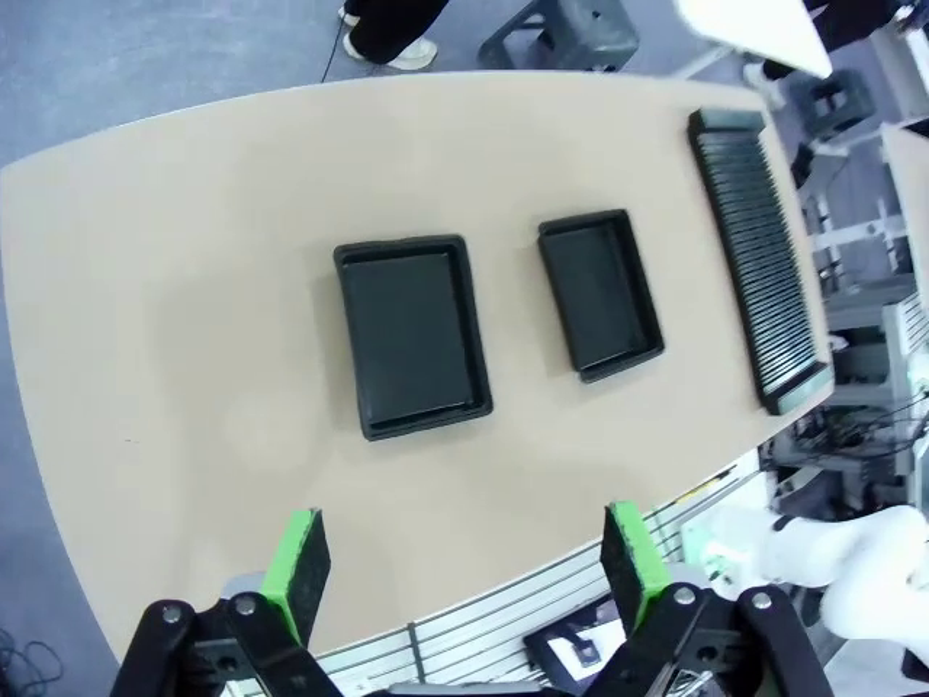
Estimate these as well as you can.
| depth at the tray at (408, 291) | 54.0 cm |
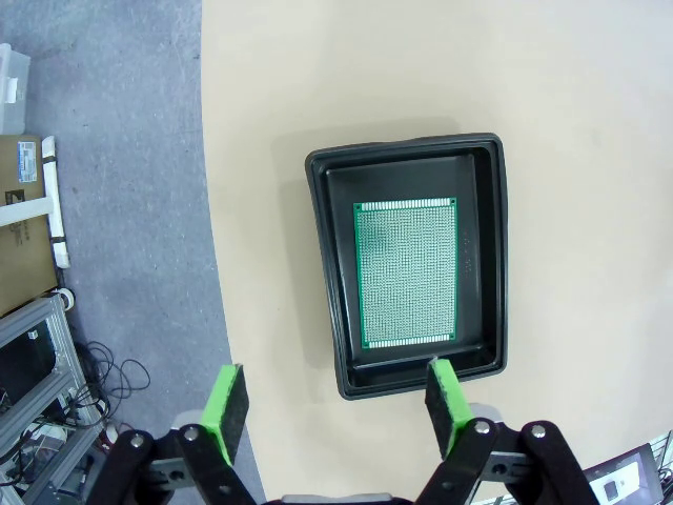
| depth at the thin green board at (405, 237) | 28.4 cm |
